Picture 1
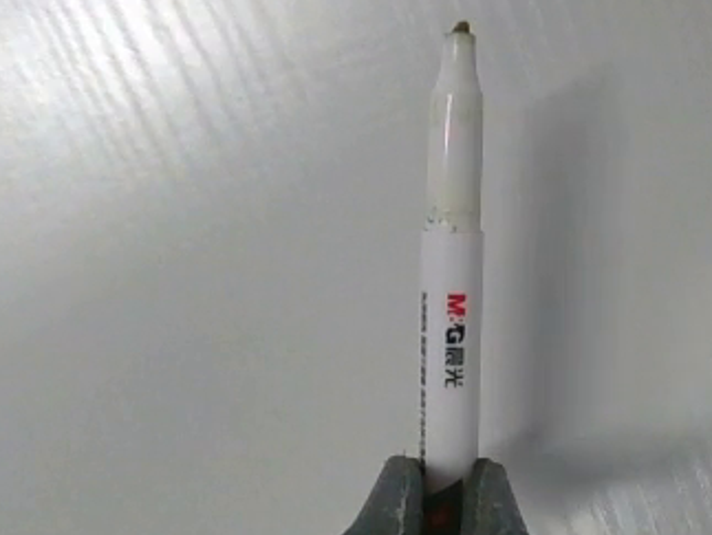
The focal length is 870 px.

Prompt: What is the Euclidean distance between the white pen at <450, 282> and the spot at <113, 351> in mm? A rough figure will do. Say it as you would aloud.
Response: eighty-three millimetres

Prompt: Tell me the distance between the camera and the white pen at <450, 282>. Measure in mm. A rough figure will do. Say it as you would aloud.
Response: one hundred thirty-four millimetres

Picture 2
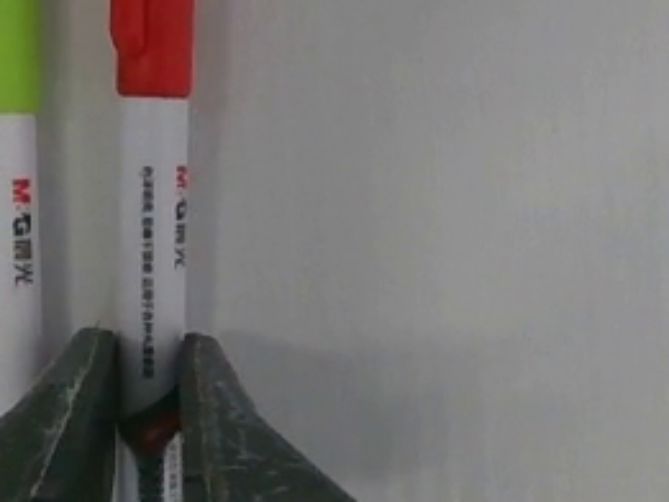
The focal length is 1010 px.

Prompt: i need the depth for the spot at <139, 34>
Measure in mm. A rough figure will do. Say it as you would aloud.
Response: one hundred thirty-seven millimetres

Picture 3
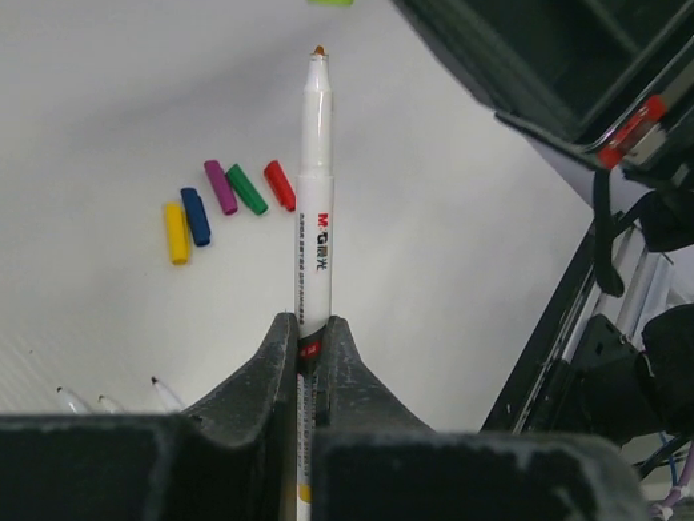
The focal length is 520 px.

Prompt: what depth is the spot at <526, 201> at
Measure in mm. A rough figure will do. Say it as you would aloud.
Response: five hundred sixty-six millimetres

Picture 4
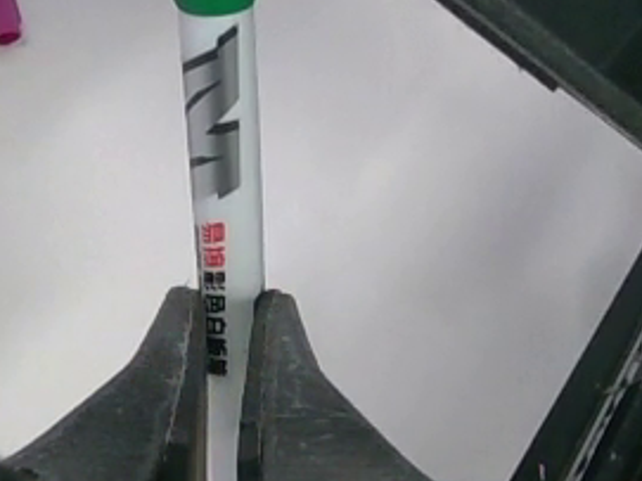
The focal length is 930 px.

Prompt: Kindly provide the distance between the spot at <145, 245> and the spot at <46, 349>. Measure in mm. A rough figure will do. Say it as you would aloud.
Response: fifty-five millimetres

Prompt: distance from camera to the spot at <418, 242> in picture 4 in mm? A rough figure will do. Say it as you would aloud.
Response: four hundred thirteen millimetres

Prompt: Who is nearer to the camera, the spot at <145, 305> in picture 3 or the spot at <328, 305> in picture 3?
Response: the spot at <328, 305> in picture 3

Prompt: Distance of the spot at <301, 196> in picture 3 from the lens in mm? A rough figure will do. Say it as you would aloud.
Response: one hundred thirty-one millimetres

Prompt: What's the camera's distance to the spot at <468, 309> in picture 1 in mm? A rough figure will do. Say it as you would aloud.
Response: one hundred thirty-four millimetres

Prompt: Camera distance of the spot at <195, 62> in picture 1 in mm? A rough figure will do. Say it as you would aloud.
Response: one hundred seventy-four millimetres

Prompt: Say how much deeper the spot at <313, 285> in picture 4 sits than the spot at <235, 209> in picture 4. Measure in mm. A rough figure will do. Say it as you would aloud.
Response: two hundred forty millimetres

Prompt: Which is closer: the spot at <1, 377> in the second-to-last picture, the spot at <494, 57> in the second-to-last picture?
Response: the spot at <494, 57> in the second-to-last picture

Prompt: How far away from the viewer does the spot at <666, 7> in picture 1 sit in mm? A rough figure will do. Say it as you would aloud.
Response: one hundred fifty-five millimetres

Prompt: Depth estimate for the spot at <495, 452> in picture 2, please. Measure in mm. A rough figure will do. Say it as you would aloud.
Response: one hundred sixty-seven millimetres

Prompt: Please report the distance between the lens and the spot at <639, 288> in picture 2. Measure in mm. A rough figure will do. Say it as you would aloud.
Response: one hundred seventy millimetres

